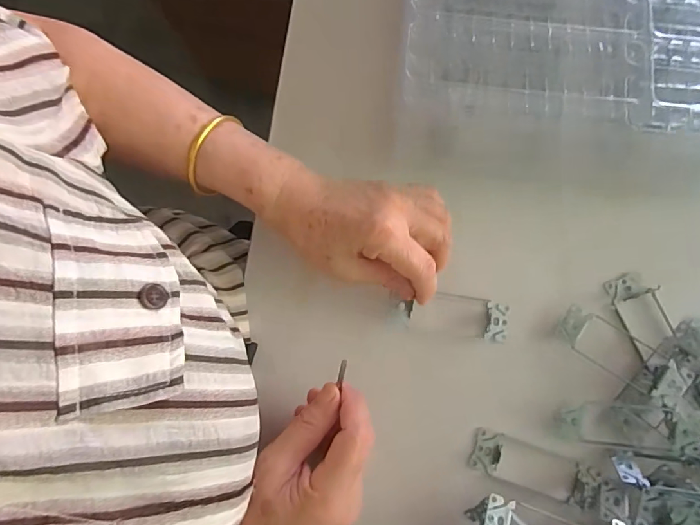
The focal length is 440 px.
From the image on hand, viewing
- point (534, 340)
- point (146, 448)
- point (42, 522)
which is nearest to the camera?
point (42, 522)

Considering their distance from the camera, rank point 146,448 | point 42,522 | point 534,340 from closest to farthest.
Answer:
1. point 42,522
2. point 146,448
3. point 534,340

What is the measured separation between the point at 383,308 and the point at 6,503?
0.876ft

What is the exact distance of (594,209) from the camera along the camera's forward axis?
1.210 feet

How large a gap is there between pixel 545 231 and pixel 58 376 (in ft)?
1.162

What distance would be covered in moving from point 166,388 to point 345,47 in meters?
0.354

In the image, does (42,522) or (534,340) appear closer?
(42,522)

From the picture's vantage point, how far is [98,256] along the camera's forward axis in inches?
8.30

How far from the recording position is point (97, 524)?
18.9cm

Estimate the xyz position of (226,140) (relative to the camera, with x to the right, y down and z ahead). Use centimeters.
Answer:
(-9.1, -9.1, 33.7)

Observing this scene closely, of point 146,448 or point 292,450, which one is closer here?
point 146,448

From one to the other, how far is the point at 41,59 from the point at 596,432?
1.510 ft

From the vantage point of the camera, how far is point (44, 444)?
0.171 m

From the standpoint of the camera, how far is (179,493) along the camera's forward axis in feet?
0.703

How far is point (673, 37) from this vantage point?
30.8cm

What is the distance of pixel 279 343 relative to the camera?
1.262 feet

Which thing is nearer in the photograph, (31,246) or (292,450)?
(31,246)

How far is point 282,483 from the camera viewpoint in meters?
0.294

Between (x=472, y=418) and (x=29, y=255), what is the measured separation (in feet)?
1.040

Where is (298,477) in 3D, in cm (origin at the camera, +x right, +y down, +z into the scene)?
(-3.3, 14.4, 29.9)

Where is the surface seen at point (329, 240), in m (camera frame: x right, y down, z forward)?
(-0.014, -0.016, 0.317)

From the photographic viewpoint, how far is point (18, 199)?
0.659ft

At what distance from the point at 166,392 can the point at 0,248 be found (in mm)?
84
